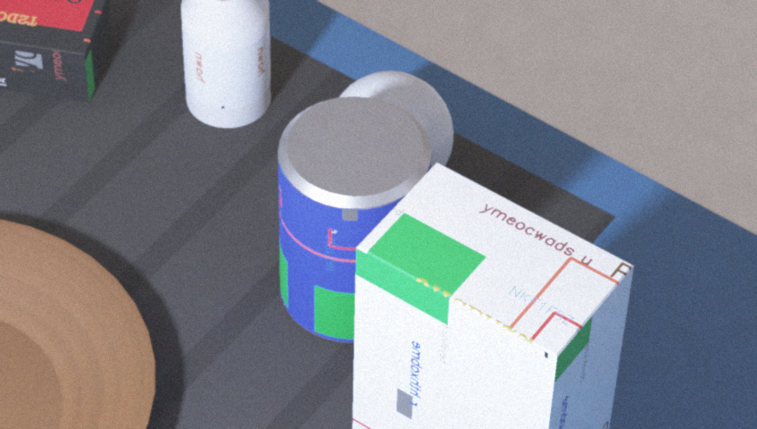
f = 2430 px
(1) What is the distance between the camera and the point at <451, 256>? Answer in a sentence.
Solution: The scene depth at the point at <451, 256> is 105.5 cm.
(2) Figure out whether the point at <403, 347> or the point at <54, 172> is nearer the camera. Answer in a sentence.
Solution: The nearer to the camera, of the point at <54, 172> and the point at <403, 347>, is the point at <403, 347>.
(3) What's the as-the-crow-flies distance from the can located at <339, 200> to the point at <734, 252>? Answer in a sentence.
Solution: Measured point to point, the can located at <339, 200> and the point at <734, 252> are 24.3 cm apart.
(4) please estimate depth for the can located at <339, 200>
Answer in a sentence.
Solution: Seen from the camera, the can located at <339, 200> lies at a depth of 114.9 cm.
